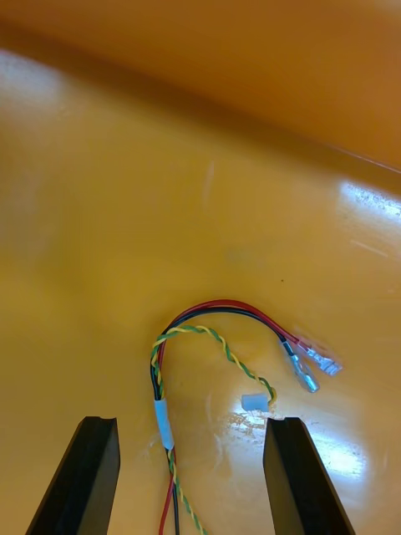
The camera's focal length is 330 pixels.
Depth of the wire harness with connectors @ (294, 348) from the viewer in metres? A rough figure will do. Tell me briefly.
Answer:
The camera is 0.13 metres from the wire harness with connectors @ (294, 348).
